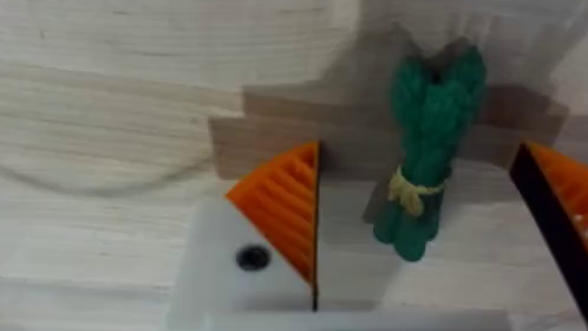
Is the vegetable at (x=428, y=153) out past 0.3m from the camera?
Options: Yes | No
No

Please report the distance between the lens and the surface at (x=2, y=59).
Options: 0.076m | 0.163m
0.163m

distance camera the surface at (x=163, y=187)
Options: 0.192m | 0.329m
0.192m

Is the surface at (x=496, y=284) less than 0.13m out from the lens?
Options: No | Yes
No

